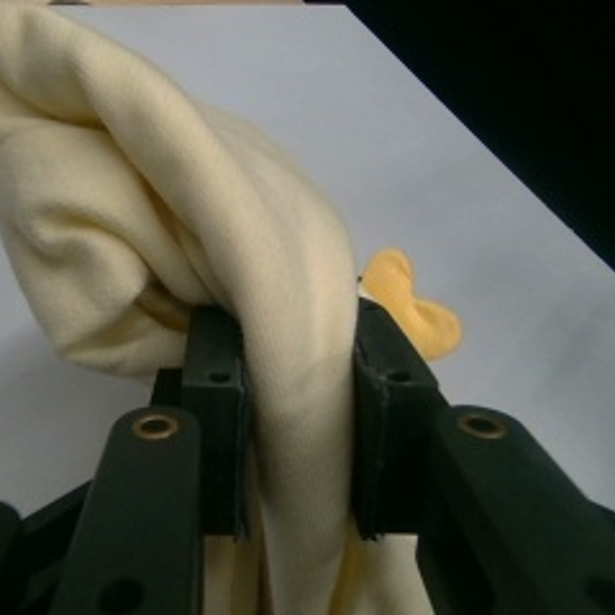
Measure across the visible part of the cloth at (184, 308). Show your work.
Physical span ≈ 5.2 cm
Endpoints: (85, 366), (338, 220)
Span in the image = √((338 - 85)² + (366 - 220)²) = 292 px
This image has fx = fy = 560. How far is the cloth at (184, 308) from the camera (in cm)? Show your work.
Depth = focal length × physical span / span in the image = 560 × 5.2 / 292 = 10.0 cm
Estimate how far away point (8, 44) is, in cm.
8.3
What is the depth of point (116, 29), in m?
0.325
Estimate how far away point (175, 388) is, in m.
0.088
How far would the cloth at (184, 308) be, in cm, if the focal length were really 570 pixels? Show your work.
Depth = focal length × physical span / span in the image = 570 × 5.2 / 292 = 10.2 cm
